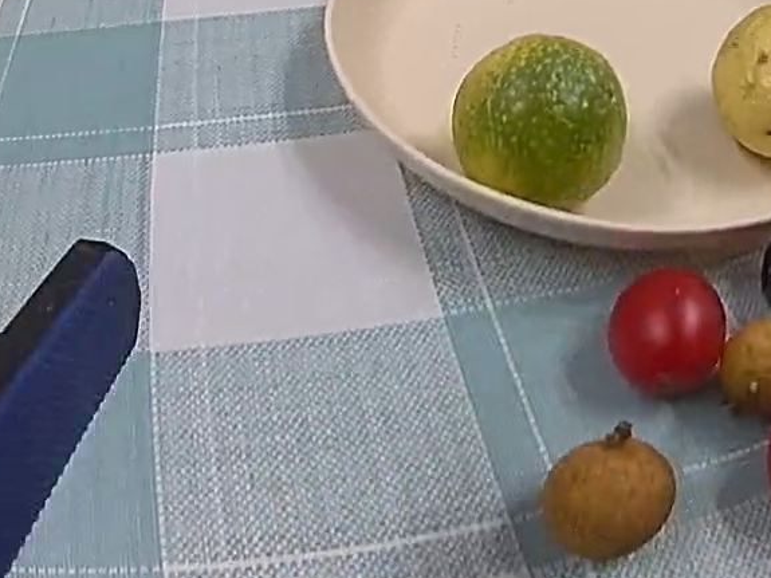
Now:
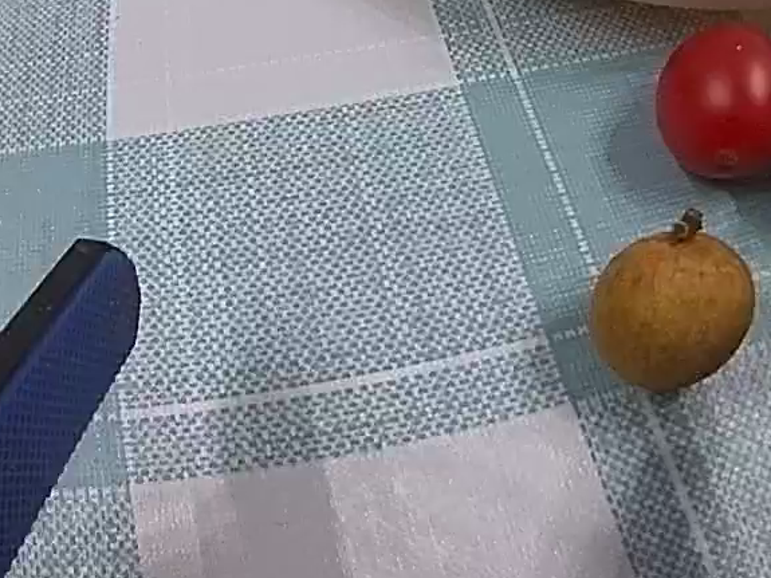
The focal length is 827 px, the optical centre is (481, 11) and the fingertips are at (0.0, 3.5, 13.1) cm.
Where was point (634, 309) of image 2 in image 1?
[572, 499]
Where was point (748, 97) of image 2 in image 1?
[683, 330]
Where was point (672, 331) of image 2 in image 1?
[600, 516]
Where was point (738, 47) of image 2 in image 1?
[675, 289]
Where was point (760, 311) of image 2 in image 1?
[686, 499]
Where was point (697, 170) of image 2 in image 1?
[642, 386]
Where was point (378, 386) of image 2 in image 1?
[373, 554]
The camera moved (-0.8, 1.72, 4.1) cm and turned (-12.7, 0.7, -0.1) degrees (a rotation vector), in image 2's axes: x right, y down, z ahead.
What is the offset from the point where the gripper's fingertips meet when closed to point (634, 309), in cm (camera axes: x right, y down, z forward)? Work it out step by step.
In image 1: (572, 499)
Lens distortion: large, but it mostly cancels out here
Corrected for the turn = (572, 499) rotated by (12.7, -0.7, 0.1) degrees = (553, 277)
Disparity in x = 553 − 634 = -81 px
Pixels from centre = 553 − 481 = 72 px
Depth = (focal length × move right − pixels from centre × move ahead) / disparity = (827 × (-0.8) − 72 × 4.1) / (-81) = (-661.6 − 295.2) / (-81) = -956.8 / (-81) = 11.8 cm
Right of the camera ≈ 2.3 cm
Down from the camera ≈ 4.5 cm
Offset = (right, down, depth) − fingertips = (2.3, 4.5, 11.8) − (0.0, 3.5, 13.1) = (2.3, 1.0, -1.3) cm
Would closing now pinch that exact spot? maybe
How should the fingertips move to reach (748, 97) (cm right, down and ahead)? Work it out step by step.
In image 1: (683, 330)
Lens distortion: large, but it mostly cancels out here
Corrected for the turn = (683, 330) rotated by (12.7, -0.7, 0.1) degrees = (661, 133)
Disparity in x = 661 − 748 = -87 px
Pixels from centre = 661 − 481 = 180 px
Depth = (focal length × move right − pixels from centre × move ahead) / disparity = (827 × (-0.8) − 180 × 4.1) / (-87) = (-661.6 − 738) / (-87) = -1399.6 / (-87) = 16.1 cm
Right of the camera ≈ 5.4 cm
Down from the camera ≈ 1.7 cm
Offset = (right, down, depth) − fingertips = (5.4, 1.7, 16.1) − (0.0, 3.5, 13.1) = (5.4, -1.8, 3.0) cm
Would closing now pinch that exact spot? no
